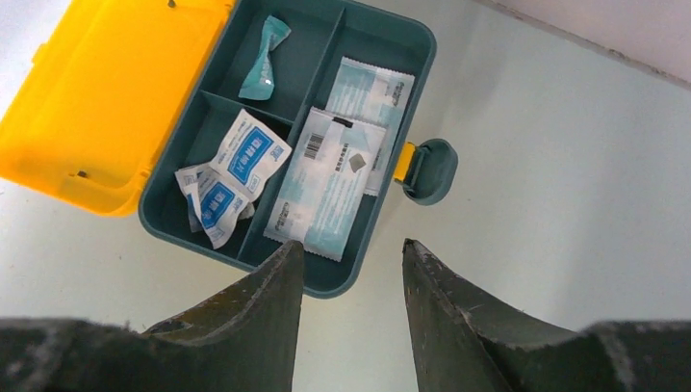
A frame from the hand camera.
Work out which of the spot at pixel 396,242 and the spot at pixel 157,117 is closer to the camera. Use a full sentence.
Comparing how far the spot at pixel 396,242 and the spot at pixel 157,117 are from the camera, the nearer is the spot at pixel 157,117.
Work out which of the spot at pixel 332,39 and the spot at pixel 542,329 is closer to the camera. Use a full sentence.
Comparing how far the spot at pixel 332,39 and the spot at pixel 542,329 are from the camera, the nearer is the spot at pixel 542,329.
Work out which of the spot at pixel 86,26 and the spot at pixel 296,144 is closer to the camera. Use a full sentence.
Comparing how far the spot at pixel 86,26 and the spot at pixel 296,144 are from the camera, the nearer is the spot at pixel 296,144.
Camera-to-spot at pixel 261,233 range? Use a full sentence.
The spot at pixel 261,233 appears at a camera distance of 29.5cm.
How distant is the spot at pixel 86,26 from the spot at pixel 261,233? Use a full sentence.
Taking depth into account, the spot at pixel 261,233 and the spot at pixel 86,26 are 26.2cm apart.
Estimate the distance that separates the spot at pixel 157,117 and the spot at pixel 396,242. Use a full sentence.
As the crow flies, the spot at pixel 157,117 to the spot at pixel 396,242 is 23.7cm.
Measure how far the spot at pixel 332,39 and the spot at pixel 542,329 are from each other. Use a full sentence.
The vector from the spot at pixel 332,39 to the spot at pixel 542,329 has a length of 28.5cm.
